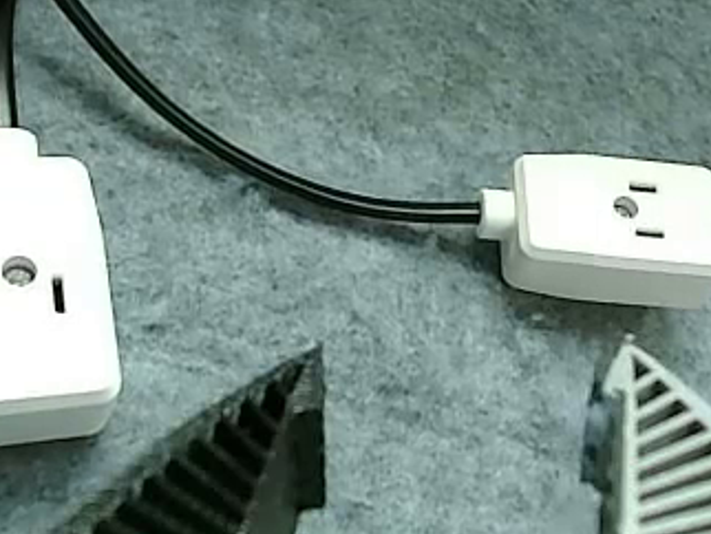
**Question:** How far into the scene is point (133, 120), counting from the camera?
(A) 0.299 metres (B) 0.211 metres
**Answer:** (B)

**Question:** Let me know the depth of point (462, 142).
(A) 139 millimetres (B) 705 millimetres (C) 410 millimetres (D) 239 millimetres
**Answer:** (D)

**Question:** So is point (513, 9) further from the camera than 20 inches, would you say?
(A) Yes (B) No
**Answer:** (B)

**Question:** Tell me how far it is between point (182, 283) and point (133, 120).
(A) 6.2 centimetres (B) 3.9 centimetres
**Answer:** (B)

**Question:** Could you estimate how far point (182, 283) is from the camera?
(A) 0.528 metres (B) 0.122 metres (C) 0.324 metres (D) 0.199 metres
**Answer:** (D)

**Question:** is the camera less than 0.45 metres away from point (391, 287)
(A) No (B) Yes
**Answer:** (B)

